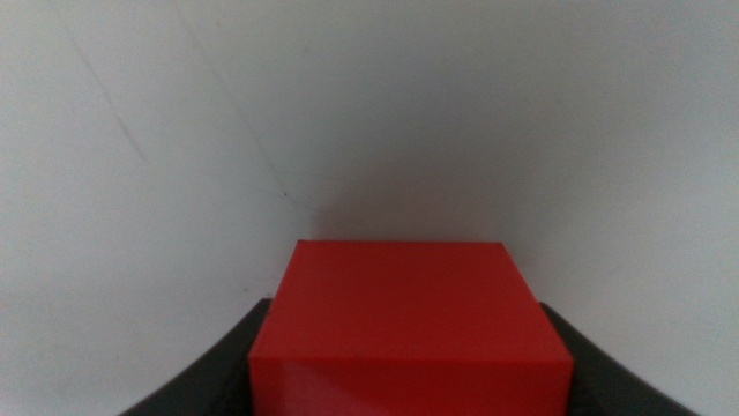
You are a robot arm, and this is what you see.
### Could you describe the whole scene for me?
A plain red block with flat faces sits at the bottom of the view, with dark gripper parts on its left and right. Behind it is a pale grey-white surface with soft shadows, a few faint scratches and some small dark specks.

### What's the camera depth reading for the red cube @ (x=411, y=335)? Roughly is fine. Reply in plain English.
About 9 cm.

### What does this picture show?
It shows a red block close to the camera, with dark gripper parts on either side, against a pale grey-white surface.

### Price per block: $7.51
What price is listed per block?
$7.51 per block

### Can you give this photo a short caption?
A red block between dark gripper fingers over a pale surface.

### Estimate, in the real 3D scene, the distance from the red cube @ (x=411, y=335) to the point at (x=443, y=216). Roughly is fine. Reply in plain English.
They're about 5 cm apart.

